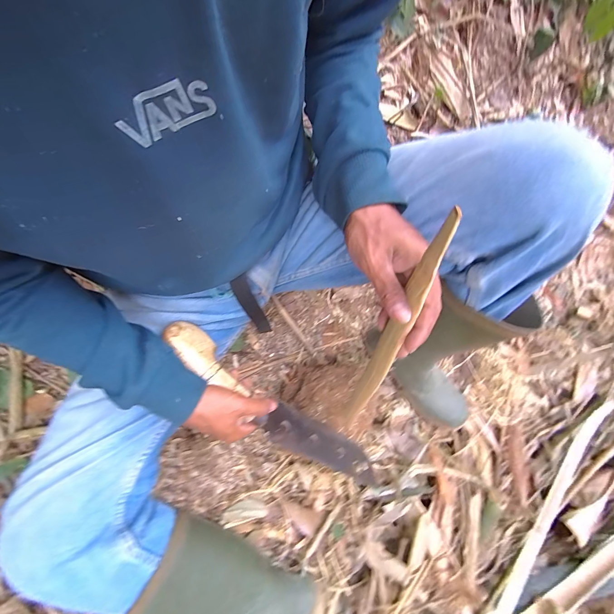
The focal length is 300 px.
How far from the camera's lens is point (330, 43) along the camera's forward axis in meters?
0.297

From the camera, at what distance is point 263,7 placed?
17.6 centimetres

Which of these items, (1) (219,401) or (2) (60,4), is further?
(1) (219,401)

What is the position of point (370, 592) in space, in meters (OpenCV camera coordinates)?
(0.116, 0.520, 0.551)

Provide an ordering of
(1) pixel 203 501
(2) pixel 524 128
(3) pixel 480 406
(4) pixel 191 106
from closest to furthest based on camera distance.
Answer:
(4) pixel 191 106 < (2) pixel 524 128 < (1) pixel 203 501 < (3) pixel 480 406

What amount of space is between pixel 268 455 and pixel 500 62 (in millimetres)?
1187

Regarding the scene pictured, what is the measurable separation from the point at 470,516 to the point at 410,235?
62.1 cm

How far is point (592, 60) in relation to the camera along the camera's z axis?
3.008 ft

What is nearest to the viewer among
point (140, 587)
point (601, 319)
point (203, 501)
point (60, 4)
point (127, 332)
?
point (60, 4)

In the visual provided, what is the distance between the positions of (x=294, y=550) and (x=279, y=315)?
439mm

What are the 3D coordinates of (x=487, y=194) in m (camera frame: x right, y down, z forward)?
(0.147, -0.092, 0.246)

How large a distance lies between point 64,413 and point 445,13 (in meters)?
1.142

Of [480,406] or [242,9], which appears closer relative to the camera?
[242,9]

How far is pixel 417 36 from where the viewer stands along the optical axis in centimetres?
72.3

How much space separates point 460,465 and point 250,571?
41.6cm

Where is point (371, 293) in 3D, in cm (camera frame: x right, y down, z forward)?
(14.2, -2.9, 66.3)

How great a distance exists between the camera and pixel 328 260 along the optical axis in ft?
1.280

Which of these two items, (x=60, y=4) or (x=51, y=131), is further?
(x=51, y=131)

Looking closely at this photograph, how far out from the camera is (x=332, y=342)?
0.616 m

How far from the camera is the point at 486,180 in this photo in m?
0.246

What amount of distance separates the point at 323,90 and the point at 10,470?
2.233 ft

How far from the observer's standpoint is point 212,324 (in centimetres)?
44.3

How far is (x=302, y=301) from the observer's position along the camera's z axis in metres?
0.604
